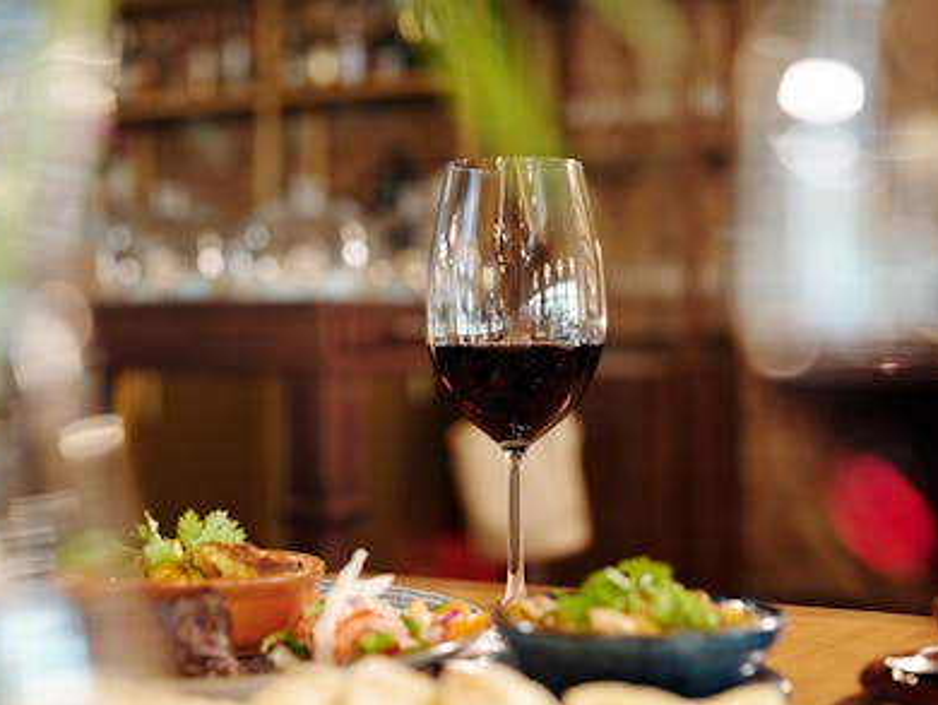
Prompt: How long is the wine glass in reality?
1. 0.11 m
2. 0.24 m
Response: 2. 0.24 m

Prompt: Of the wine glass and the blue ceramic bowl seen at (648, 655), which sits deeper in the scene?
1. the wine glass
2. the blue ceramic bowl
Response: 1. the wine glass

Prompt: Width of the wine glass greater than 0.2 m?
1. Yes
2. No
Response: 2. No

